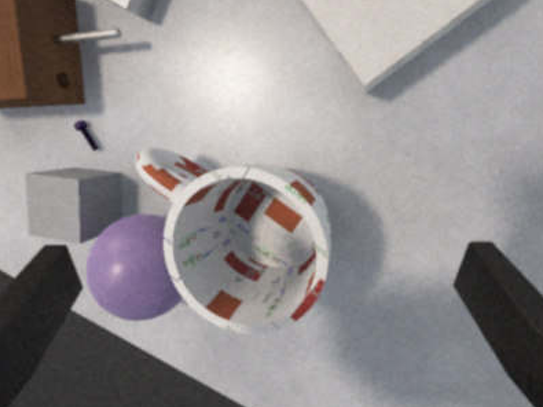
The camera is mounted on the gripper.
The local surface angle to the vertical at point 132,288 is 66 deg.
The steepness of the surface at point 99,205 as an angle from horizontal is 90 deg.
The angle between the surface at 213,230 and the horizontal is 83 deg.
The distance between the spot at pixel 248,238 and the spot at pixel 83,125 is 0.124 m.
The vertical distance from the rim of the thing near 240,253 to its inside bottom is 0.054 m.
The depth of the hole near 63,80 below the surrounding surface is 0.006 m.
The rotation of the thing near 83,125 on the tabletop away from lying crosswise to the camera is 56 deg.
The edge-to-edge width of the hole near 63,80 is 0.009 m.
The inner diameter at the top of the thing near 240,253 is 0.062 m.
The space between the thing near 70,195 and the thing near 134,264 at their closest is 0.008 m.
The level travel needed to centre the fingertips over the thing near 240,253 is 0.024 m.
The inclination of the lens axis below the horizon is 72 deg.
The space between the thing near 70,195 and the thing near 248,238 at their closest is 0.041 m.
